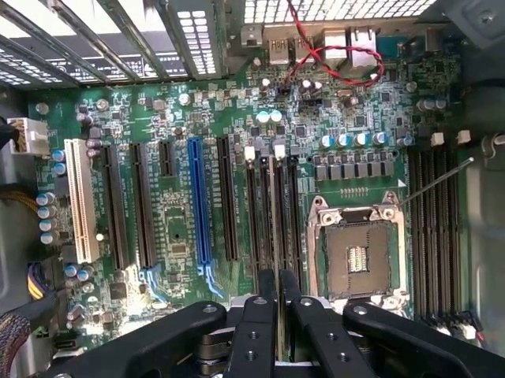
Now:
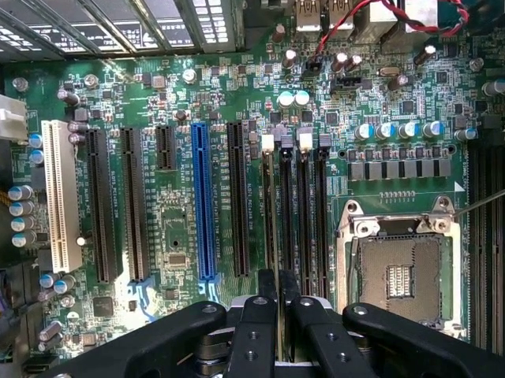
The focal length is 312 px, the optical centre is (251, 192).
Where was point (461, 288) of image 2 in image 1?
[405, 263]
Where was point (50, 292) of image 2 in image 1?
[74, 280]
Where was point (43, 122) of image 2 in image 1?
[65, 140]
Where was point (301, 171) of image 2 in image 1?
[277, 174]
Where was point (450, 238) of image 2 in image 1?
[396, 223]
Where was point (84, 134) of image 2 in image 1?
[99, 149]
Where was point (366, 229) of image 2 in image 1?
[330, 219]
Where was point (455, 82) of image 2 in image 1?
[396, 100]
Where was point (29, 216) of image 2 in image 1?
[53, 218]
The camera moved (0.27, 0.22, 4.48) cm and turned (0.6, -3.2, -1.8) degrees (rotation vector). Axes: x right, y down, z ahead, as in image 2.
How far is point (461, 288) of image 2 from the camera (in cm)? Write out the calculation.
Match in image 1: (405, 263)
Lens distortion: small
Without the rotation = (405, 263) rotated by (-0.6, 3.2, 1.8) degrees = (425, 274)
Disparity in x = 425 − 461 = -36 px
Pixels from centre = 425 − 251 = 174 px
Depth = (focal length × move right − pixels from centre × move ahead) ÷ disparity = (312 × 0.27 − 174 × 4.48) ÷ (-36) = (84.24 − 779.52) ÷ (-36) = -695.28 ÷ (-36) = 19.3 cm
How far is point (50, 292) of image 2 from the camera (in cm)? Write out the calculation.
Match in image 1: (74, 280)
Lens distortion: small
Without the rotation = (74, 280) rotated by (-0.6, 3.2, 1.8) degrees = (93, 276)
Disparity in x = 93 − 50 = 43 px
Pixels from centre = 93 − 251 = -158 px
Depth = (focal length × move right − pixels from centre × move ahead) ÷ disparity = (312 × 0.27 − (-158) × 4.48) ÷ 43 = (84.24 − (-707.84)) ÷ 43 = 792.08 ÷ 43 = 18.4 cm
